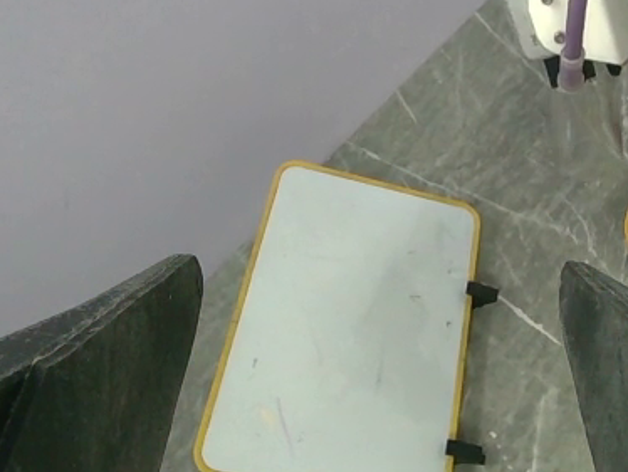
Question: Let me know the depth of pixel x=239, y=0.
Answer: 64.4 centimeters

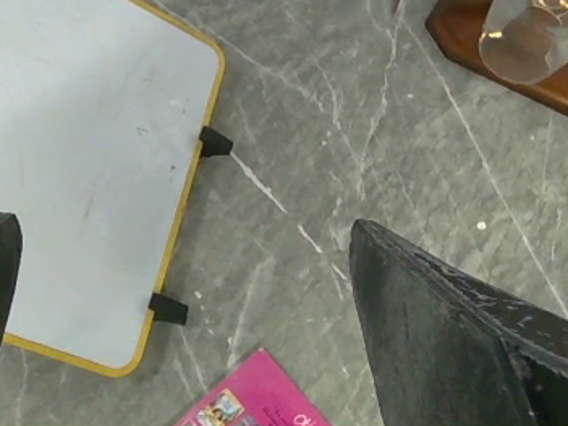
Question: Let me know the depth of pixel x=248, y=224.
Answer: 53.8 centimeters

